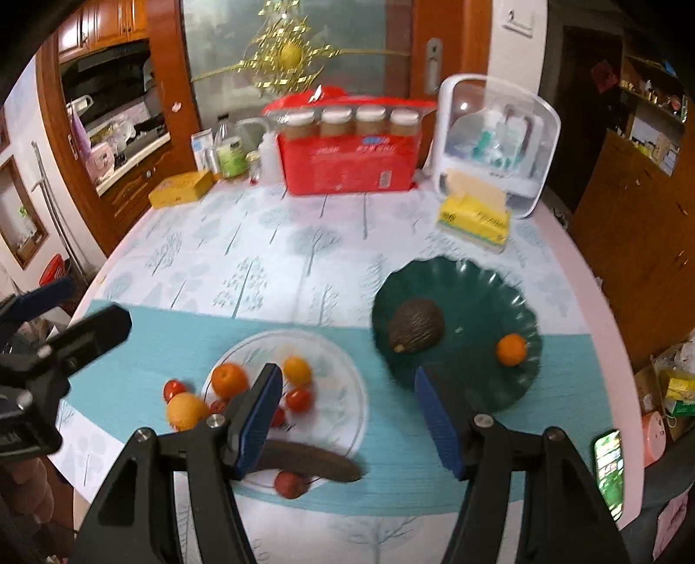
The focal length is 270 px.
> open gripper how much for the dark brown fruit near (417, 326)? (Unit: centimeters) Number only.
6.7
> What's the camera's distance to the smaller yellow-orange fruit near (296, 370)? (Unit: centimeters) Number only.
27.8
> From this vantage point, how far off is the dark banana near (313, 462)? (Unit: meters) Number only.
0.213
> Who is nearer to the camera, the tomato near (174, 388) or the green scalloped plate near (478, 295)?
tomato
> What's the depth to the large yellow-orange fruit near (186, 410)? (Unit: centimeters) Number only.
22.3
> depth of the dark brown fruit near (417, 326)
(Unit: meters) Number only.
0.280
